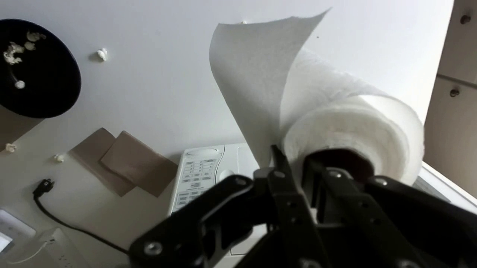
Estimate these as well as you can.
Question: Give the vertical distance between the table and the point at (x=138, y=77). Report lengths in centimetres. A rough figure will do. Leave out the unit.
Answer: 0

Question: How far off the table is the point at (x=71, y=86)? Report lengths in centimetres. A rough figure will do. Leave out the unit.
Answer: 2

